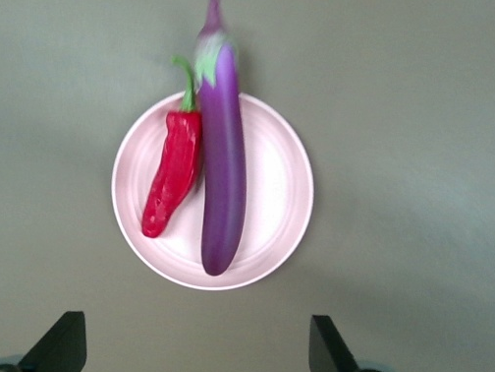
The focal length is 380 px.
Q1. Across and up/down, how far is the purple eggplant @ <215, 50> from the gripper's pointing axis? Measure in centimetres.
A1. The alignment correction needed for the purple eggplant @ <215, 50> in the gripper frame is 0.5 cm to the right and 16.5 cm up.

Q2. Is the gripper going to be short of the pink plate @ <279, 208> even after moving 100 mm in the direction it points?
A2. yep

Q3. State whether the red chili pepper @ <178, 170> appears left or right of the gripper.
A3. The red chili pepper @ <178, 170>? left.

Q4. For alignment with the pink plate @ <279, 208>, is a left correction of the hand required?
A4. nope

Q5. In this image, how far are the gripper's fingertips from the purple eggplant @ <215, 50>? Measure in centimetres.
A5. Something like 23.3 cm.

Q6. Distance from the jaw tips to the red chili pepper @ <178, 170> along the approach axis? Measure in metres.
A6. The red chili pepper @ <178, 170> is 0.199 m ahead.

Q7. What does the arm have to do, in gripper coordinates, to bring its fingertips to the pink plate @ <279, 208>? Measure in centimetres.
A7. In the gripper's frame, the offset from the fingertips to the pink plate @ <279, 208> is 6.8 cm to the right, 2.7 cm up and 22.3 cm forward.

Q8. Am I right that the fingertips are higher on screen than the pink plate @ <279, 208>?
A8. Nope.

